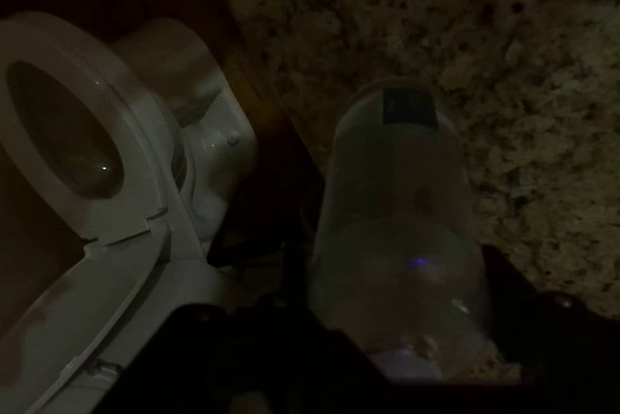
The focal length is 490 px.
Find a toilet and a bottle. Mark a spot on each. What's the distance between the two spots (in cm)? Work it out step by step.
Toilet: at (124, 131), depth: about 93.2 cm
Bottle: at (398, 292), depth: about 12.9 cm
Gap across the image: about 41.0 cm
Depth gap = 93.2 - 12.9 = 80.3 cm
Distance = sqrt(gap across the image^2 + depth gap^2) = sqrt(41.0^2 + 80.3^2) = 90.2 cm
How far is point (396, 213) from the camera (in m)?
0.143
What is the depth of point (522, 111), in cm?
22.5
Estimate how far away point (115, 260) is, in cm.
102.3
